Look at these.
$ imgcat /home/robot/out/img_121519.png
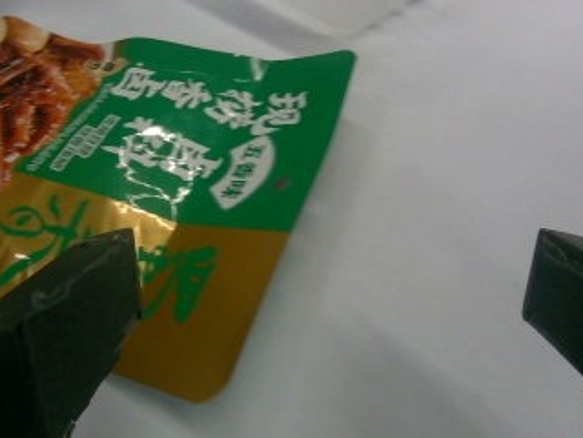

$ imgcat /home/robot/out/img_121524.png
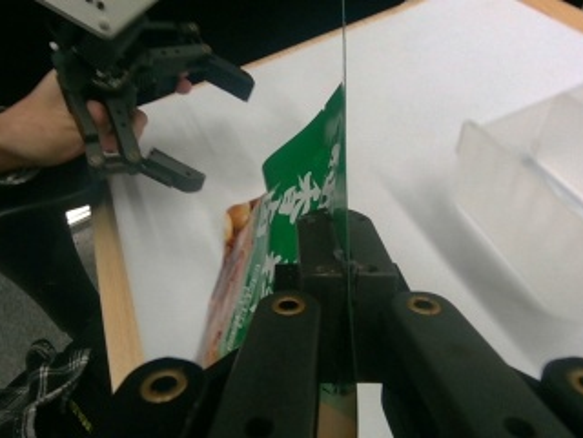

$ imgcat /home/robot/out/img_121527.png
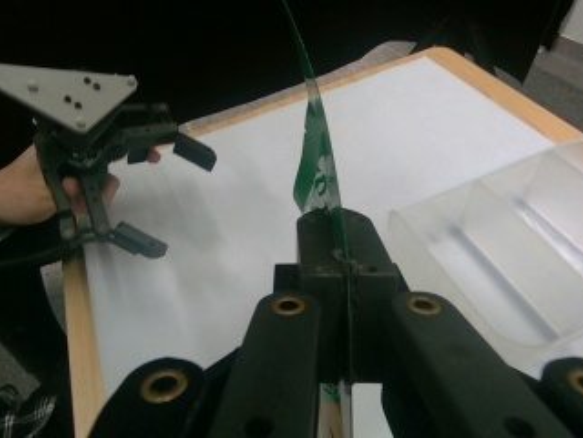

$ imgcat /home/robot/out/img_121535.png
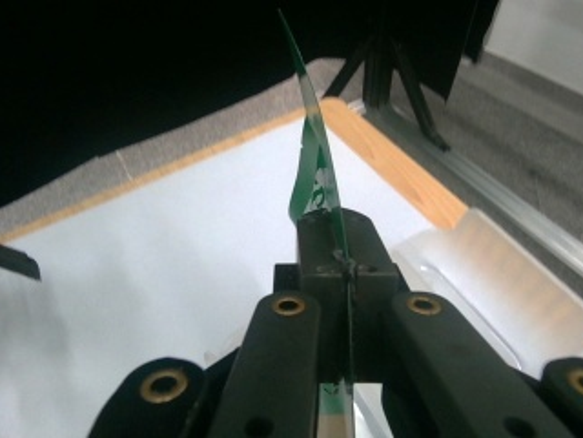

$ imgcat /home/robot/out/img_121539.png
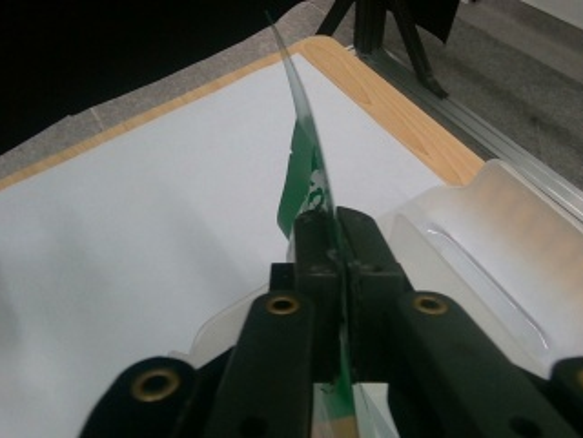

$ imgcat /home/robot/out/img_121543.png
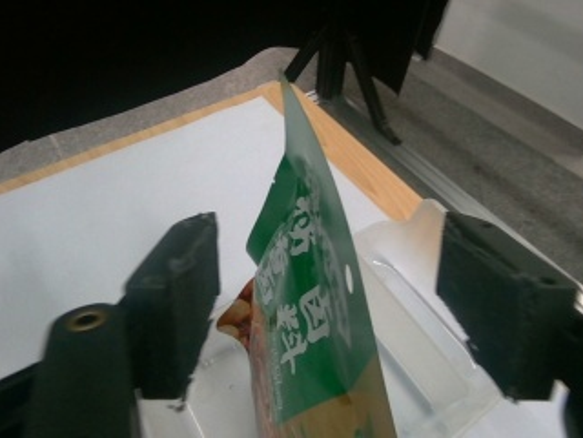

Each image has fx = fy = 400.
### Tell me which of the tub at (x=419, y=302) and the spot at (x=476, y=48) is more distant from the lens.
the spot at (x=476, y=48)

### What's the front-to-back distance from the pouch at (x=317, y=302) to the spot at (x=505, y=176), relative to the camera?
around 1.233 m

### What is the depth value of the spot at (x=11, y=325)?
around 0.322 m

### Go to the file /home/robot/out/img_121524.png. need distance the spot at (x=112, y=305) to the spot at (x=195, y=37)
around 0.221 m

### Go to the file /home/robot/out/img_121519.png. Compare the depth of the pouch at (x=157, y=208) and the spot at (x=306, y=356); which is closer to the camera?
the spot at (x=306, y=356)

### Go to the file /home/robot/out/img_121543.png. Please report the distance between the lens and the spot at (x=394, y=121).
around 1.539 m

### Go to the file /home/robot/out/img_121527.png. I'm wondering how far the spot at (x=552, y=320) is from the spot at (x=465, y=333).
around 0.305 m

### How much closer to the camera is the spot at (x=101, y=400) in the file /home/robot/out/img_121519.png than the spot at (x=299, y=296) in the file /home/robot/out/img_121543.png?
0.025 m

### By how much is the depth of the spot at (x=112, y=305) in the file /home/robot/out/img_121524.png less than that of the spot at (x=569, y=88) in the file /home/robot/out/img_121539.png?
1.020 m

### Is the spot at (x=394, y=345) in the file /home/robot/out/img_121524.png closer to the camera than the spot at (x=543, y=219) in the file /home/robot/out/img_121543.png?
yep

